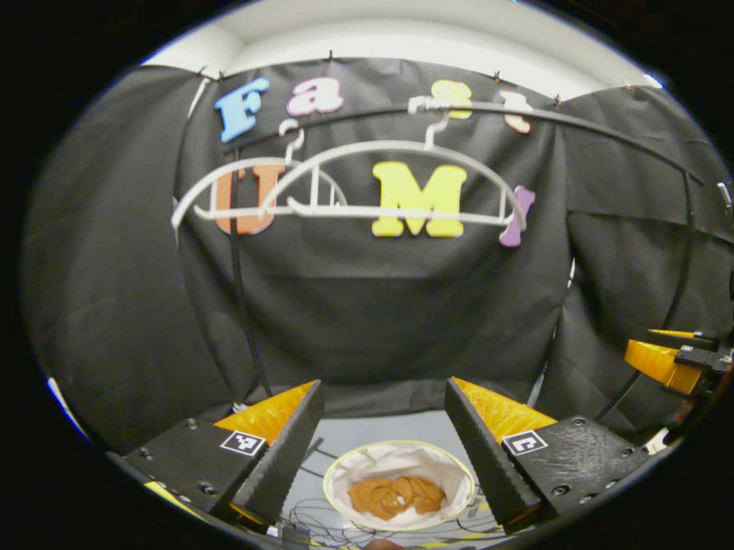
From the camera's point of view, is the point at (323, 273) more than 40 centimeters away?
Yes.
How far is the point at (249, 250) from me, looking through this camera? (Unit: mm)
Looks like 807 millimeters.
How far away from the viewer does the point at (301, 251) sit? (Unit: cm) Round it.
I'd estimate 82 centimeters.
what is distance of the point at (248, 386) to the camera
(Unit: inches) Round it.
40 inches or so.
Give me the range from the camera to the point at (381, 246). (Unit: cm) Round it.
Around 82 centimeters.
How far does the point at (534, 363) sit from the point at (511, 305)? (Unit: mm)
I'd say 398 millimeters.
